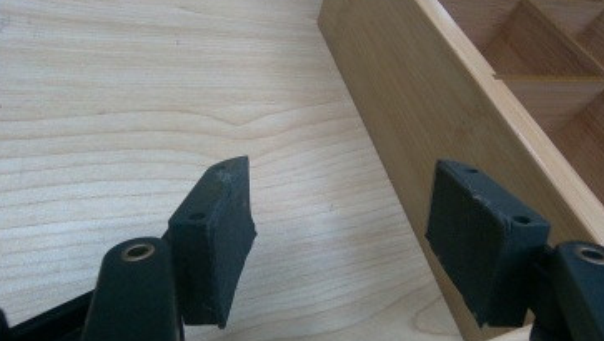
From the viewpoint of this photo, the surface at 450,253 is 9.2 centimetres away.
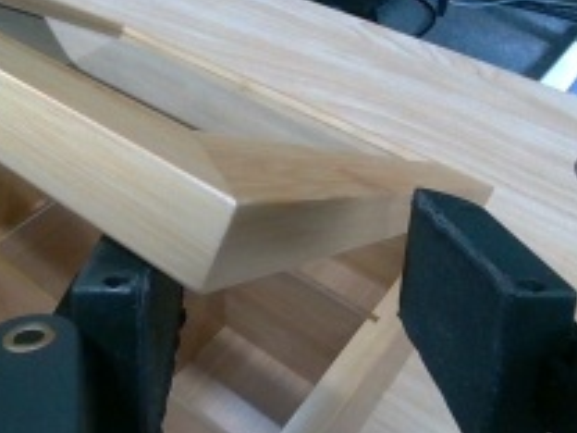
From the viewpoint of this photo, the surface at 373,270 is 31.6 centimetres away.
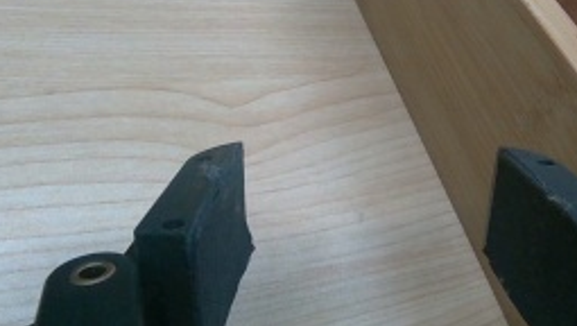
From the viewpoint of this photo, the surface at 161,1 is 22.8 centimetres away.
